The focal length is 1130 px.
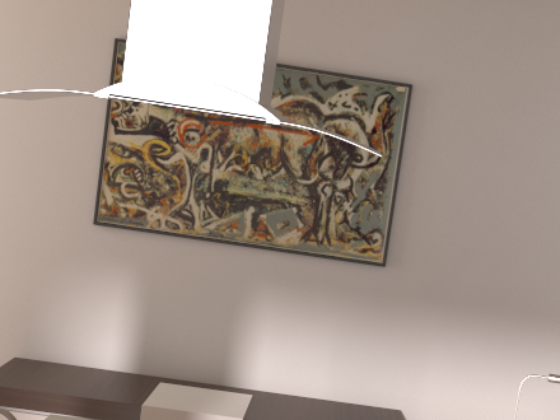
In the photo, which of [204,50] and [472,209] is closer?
[204,50]

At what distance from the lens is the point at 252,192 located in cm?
496

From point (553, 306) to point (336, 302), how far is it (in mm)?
964

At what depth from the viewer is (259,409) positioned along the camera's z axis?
4685 millimetres

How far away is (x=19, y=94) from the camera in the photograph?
216 cm

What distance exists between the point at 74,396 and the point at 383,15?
2.03 meters

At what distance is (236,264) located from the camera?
5003mm

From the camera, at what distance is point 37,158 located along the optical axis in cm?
504

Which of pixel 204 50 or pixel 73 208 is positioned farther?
pixel 73 208

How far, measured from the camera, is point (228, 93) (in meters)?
2.07

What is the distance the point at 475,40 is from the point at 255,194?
1.16 meters

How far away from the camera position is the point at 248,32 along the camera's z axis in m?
2.07

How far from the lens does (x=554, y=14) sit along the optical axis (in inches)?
190

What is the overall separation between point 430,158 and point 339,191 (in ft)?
1.40

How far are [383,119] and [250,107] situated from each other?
2.87 m

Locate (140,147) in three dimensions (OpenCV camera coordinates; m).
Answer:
(-0.59, -0.27, 4.98)

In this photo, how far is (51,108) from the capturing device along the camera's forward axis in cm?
502

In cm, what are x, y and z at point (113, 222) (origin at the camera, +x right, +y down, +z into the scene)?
(-71, 6, 502)

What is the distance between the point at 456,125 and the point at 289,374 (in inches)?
52.2

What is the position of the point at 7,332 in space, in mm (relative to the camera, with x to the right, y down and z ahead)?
(-1186, 542, 5102)
